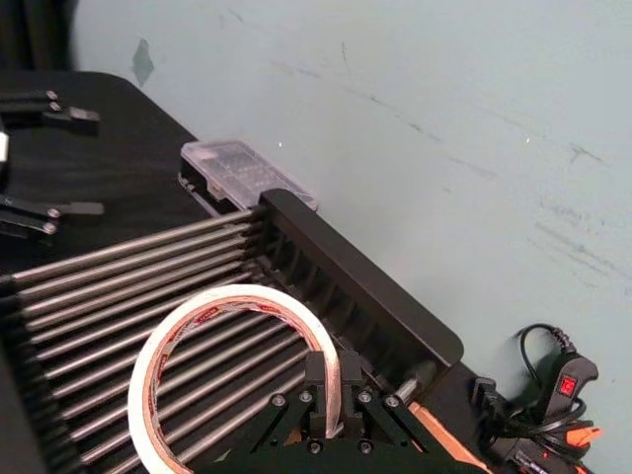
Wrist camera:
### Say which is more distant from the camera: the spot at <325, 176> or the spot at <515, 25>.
the spot at <325, 176>

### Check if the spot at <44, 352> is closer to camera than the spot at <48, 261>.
yes

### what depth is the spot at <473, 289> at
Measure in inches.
approx. 13.9 inches

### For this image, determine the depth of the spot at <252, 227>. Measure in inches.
approx. 14.2 inches

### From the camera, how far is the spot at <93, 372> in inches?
approx. 10.3 inches

